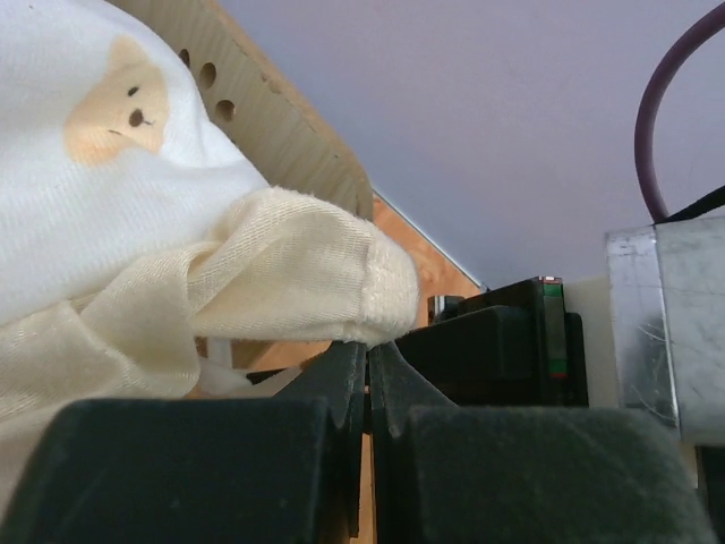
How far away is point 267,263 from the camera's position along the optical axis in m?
0.11

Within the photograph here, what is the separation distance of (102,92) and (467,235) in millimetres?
504

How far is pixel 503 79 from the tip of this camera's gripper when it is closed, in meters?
0.42

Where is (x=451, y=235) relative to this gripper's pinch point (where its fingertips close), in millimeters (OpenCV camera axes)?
(108, -72, 433)

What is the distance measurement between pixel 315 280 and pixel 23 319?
0.201 feet

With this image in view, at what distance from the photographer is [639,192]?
0.48m

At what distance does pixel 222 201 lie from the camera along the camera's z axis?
0.408 feet

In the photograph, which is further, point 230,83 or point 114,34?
point 230,83

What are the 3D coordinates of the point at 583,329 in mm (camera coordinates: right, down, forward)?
(65, 16, 133)

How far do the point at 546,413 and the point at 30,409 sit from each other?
10.4 cm

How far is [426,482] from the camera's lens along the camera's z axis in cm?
3.1

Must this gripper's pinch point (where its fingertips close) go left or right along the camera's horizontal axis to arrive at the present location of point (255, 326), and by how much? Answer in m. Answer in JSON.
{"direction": "left", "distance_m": 0.026}

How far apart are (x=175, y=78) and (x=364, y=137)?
0.45m

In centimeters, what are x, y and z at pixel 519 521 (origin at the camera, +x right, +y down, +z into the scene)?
(1.0, 1.7, 3.0)

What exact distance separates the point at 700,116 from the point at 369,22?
0.36m

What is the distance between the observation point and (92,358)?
9.3 cm

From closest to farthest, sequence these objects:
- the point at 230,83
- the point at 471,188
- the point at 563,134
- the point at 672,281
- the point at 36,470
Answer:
the point at 36,470, the point at 672,281, the point at 230,83, the point at 563,134, the point at 471,188

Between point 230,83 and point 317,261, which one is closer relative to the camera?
point 317,261

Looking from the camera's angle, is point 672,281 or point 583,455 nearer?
point 583,455

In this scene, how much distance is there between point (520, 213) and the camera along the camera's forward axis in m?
0.54

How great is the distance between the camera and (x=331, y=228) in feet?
0.35

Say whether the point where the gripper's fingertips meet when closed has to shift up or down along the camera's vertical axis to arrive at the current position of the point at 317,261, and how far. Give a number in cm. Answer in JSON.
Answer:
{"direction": "up", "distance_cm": 2.2}

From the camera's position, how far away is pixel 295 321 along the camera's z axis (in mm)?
106

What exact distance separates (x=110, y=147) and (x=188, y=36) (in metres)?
0.12

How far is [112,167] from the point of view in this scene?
111 millimetres

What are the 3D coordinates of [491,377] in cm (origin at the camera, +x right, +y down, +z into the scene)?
(3.5, 3.0, 12.9)

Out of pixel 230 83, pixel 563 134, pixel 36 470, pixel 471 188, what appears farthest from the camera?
pixel 471 188
